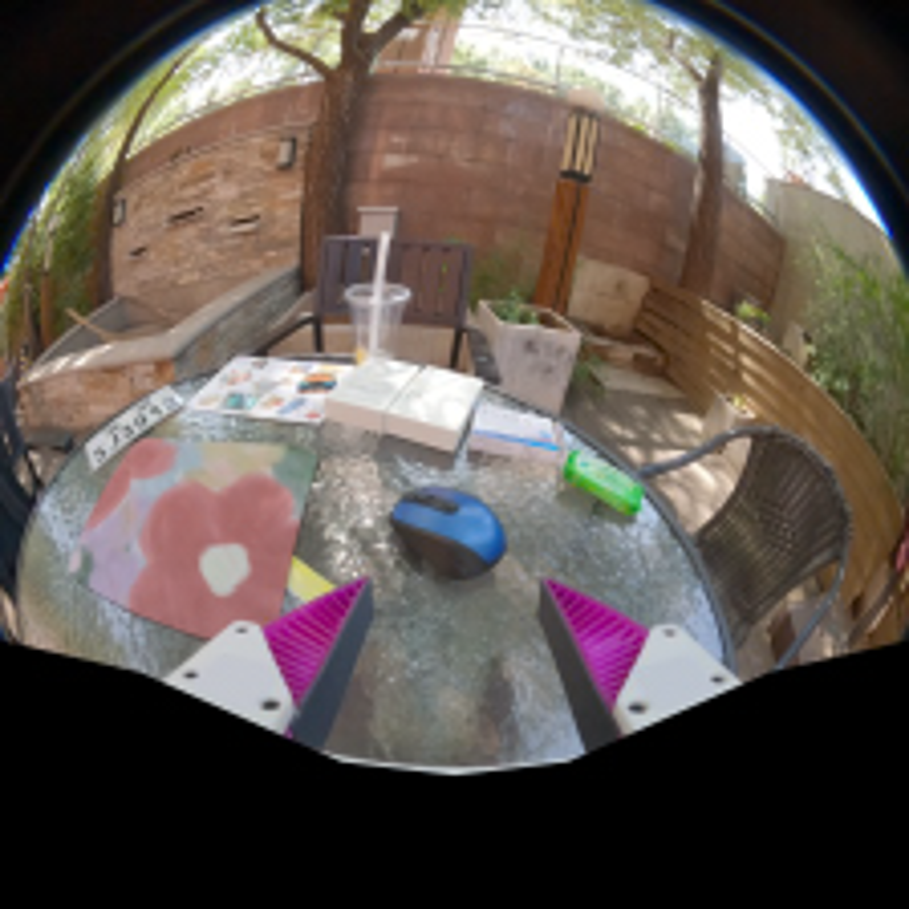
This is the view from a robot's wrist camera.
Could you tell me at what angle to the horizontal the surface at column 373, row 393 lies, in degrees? 2
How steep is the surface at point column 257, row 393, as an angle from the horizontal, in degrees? 1
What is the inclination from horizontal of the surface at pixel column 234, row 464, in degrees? 0
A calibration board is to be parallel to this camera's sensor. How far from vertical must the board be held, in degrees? 38
